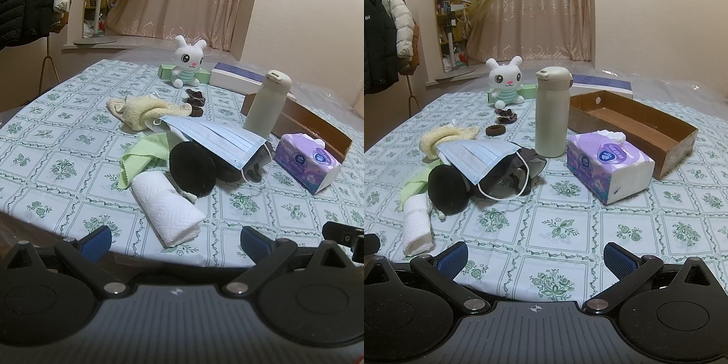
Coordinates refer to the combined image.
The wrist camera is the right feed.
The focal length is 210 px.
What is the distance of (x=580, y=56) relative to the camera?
72.70 inches

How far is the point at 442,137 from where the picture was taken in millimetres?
431

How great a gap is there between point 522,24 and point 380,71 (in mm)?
1592

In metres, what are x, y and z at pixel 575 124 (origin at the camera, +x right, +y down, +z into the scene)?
(0.075, -0.143, 0.506)

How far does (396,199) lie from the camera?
340 millimetres

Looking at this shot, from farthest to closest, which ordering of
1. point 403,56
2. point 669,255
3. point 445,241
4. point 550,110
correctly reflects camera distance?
point 403,56 → point 550,110 → point 445,241 → point 669,255

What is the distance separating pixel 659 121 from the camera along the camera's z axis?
50.5 cm

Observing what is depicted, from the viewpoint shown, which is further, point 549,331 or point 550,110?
point 550,110

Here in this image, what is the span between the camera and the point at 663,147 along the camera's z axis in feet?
1.504

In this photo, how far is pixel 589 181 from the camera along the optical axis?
0.340 meters

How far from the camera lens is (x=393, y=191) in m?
0.357

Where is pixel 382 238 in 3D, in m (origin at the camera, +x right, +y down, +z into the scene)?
(-0.277, 0.093, 0.266)

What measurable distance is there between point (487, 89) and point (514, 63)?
31.8cm

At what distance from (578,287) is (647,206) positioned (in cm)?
17.6

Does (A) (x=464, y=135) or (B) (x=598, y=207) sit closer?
(B) (x=598, y=207)

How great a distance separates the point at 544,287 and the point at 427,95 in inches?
78.66

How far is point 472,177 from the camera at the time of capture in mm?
296
